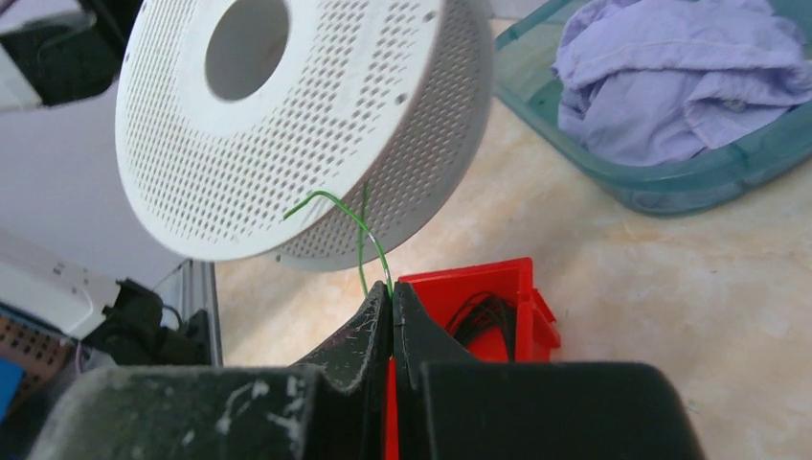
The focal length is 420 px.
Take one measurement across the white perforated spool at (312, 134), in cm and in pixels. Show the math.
True size ≈ 19.3 cm
Edges: (117, 134), (481, 134)
Apparent size = 481 − 117 = 364 px
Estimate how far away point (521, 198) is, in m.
0.459
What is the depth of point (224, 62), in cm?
20.2
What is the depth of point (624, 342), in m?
0.310
